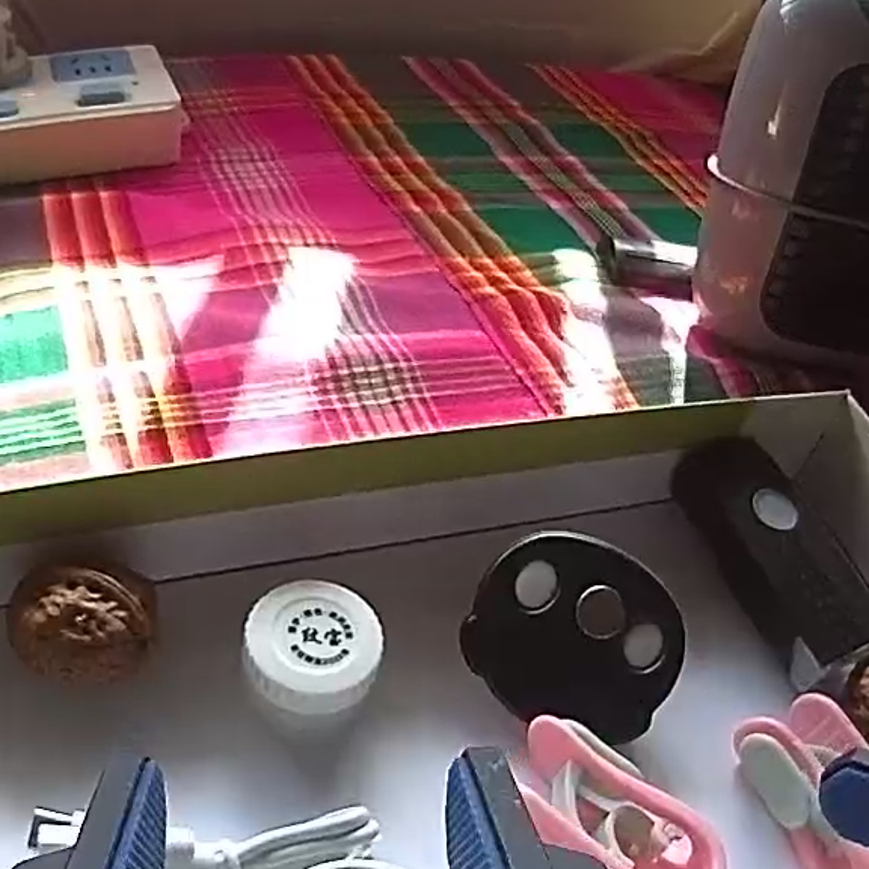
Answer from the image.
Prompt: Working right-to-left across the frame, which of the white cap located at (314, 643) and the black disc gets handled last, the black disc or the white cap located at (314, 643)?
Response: the white cap

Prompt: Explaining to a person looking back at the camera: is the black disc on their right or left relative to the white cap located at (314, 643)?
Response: left

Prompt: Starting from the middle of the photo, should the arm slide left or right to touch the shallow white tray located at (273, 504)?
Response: left

